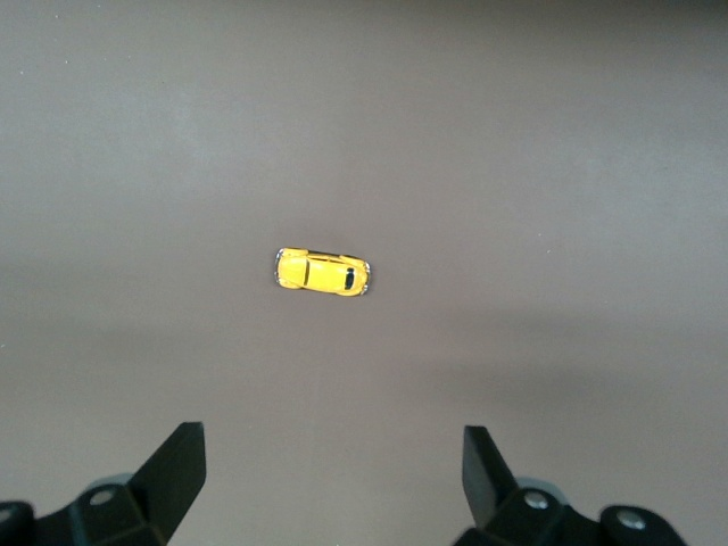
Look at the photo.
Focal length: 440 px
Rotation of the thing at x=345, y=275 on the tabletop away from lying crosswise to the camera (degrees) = 8
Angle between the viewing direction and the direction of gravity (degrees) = 8
